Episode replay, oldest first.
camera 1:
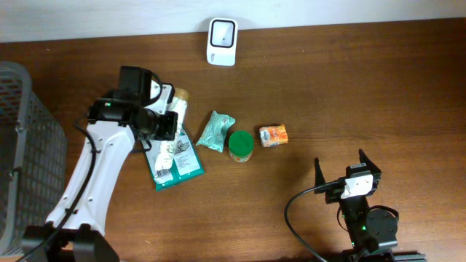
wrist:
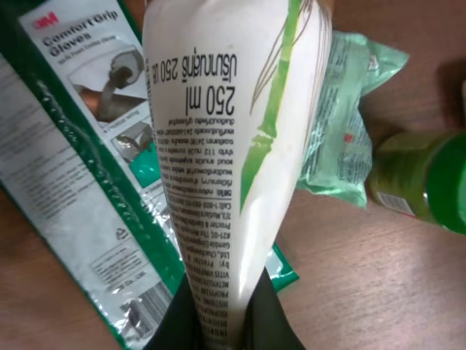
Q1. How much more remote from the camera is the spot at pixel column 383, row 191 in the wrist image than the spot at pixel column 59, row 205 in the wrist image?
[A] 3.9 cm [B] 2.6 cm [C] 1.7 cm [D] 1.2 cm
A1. A

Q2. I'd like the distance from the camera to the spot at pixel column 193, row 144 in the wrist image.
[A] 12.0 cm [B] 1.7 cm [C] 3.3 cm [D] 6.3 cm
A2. D

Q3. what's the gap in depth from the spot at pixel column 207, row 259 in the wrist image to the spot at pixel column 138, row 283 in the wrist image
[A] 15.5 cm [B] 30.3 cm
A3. A

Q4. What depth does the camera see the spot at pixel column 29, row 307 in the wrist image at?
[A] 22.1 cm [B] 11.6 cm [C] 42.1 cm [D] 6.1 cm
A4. A

